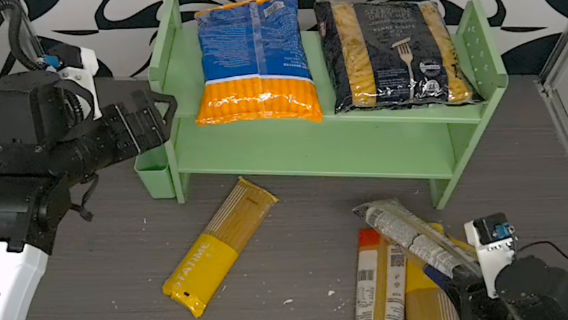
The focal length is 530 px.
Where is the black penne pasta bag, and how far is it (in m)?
(396, 54), 0.801 m
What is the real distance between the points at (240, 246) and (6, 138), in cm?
53.6
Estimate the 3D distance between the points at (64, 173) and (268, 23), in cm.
46.3
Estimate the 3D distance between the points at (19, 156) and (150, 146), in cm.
15.3
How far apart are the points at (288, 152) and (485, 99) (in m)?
0.336
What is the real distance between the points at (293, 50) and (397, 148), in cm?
27.9
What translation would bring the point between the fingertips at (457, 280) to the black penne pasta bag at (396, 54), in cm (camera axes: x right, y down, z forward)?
-6.4, -31.9, 8.2
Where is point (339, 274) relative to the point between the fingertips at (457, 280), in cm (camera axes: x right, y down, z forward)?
-13.6, 4.6, 20.7
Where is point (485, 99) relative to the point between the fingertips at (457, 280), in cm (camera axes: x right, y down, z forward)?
6.0, -24.9, 5.7
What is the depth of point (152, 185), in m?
0.996
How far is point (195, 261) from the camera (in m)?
0.916
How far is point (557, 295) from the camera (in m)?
0.485
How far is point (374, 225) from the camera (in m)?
0.848
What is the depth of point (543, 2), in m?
1.126
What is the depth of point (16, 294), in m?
0.436
